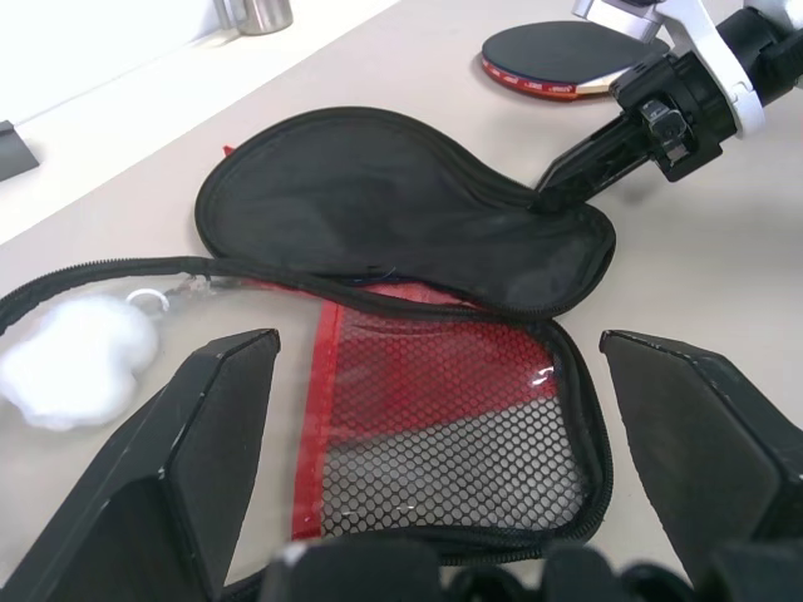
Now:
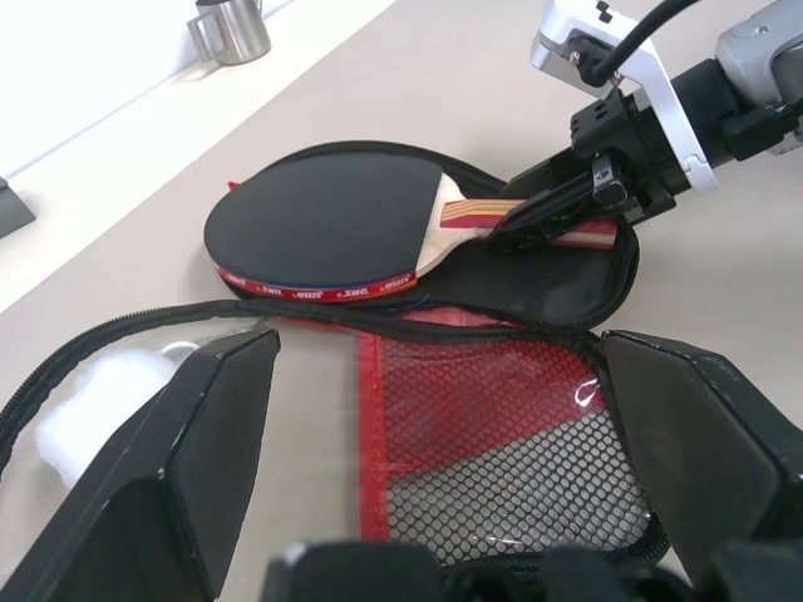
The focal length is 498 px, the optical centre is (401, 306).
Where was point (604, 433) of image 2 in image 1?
[550, 418]
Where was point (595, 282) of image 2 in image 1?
[566, 271]
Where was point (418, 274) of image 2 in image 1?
moved
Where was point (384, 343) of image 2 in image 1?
[346, 312]
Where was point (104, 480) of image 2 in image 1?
on the gripper
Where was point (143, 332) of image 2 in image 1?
[109, 281]
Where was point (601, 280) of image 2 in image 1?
[572, 269]
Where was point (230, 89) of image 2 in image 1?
[242, 58]
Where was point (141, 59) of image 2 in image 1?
[158, 21]
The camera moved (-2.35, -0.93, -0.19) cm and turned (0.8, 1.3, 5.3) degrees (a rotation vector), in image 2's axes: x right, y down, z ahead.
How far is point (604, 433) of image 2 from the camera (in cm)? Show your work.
Match in image 1: (550, 418)
Lens distortion: small
With the camera's turn undone = (550, 418) rotated by (-0.8, -1.3, -5.3) degrees = (548, 411)
Parallax in x = 548 - 604 = -56 px
Pixels from centre = 548 - 401 = 147 px
Depth = (focal length × move right - pixels from centre × move ahead) / parallax = (498 × (-2.35) - 147 × (-0.19)) / (-56) = (-1170.3 - (-27.93)) / (-56) = -1142.37 / (-56) = 20.4 cm
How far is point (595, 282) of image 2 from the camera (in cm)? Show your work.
Match in image 1: (566, 271)
Lens distortion: small
With the camera's turn undone = (566, 271) rotated by (-0.8, -1.3, -5.3) degrees = (550, 264)
Parallax in x = 550 - 595 = -45 px
Pixels from centre = 550 - 401 = 149 px
Depth = (focal length × move right - pixels from centre × move ahead) / parallax = (498 × (-2.35) - 149 × (-0.19)) / (-45) = (-1170.3 - (-28.31)) / (-45) = -1141.99 / (-45) = 25.4 cm
